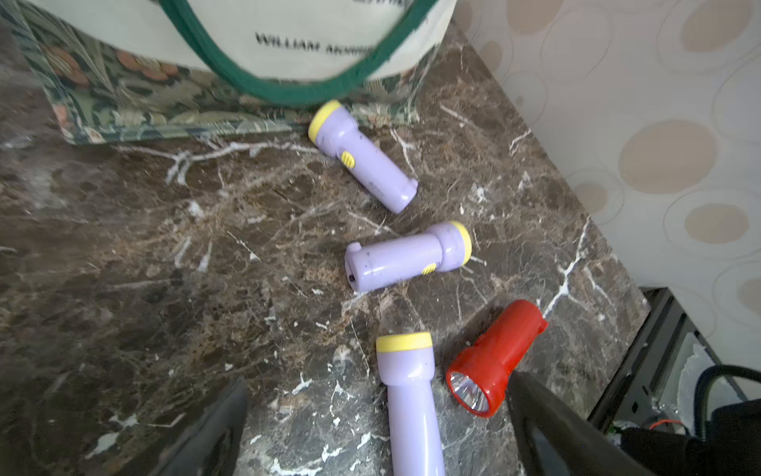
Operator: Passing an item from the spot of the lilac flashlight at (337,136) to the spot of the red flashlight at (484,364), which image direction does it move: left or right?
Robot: right
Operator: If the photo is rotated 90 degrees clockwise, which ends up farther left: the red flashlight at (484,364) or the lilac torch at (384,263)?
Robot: the red flashlight
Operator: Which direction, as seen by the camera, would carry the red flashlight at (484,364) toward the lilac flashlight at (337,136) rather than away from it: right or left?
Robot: left
